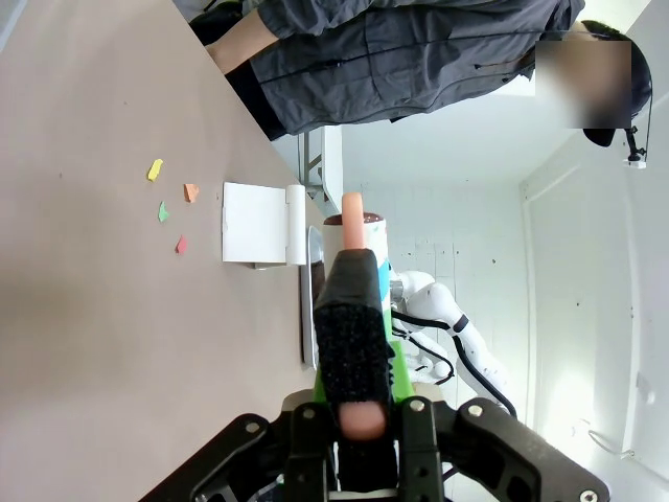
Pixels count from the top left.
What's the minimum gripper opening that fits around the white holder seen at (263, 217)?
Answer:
Around 109 mm.
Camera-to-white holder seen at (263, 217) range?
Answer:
Around 488 mm.
